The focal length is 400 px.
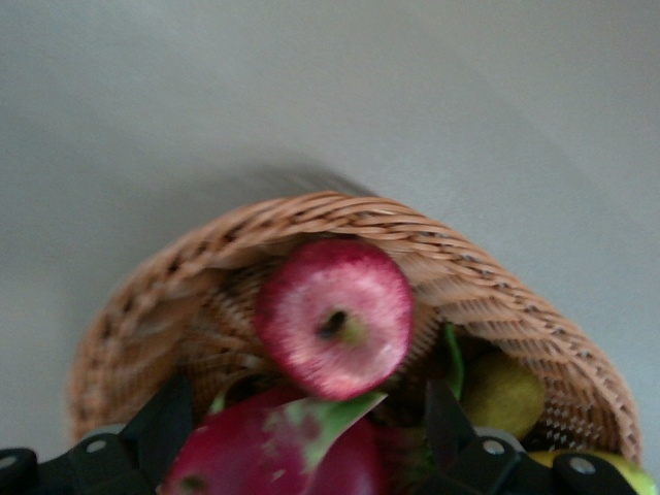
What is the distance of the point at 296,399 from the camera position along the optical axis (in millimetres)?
190

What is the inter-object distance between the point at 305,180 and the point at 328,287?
9.6 cm

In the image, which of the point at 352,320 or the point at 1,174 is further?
the point at 1,174

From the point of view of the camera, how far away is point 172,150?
21.7 cm

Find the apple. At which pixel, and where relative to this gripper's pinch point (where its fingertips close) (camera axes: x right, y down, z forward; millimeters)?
[335, 319], offset (11, -35, -3)

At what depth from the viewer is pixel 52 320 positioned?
0.231 metres

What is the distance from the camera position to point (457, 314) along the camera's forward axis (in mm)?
242

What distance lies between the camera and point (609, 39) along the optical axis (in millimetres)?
238

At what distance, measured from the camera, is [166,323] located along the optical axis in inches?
7.99

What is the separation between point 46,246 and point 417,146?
0.715ft

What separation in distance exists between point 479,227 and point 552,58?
0.108 metres

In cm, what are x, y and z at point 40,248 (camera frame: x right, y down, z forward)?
(-16.2, -0.2, 22.0)

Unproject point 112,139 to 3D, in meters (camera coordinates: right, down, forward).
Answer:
(-0.117, -0.060, 0.211)

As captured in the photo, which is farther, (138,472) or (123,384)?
(123,384)

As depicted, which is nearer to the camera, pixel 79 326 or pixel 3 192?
pixel 3 192

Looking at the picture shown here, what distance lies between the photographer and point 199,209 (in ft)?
0.745

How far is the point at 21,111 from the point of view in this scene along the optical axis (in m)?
0.202

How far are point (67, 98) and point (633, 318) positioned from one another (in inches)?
15.55
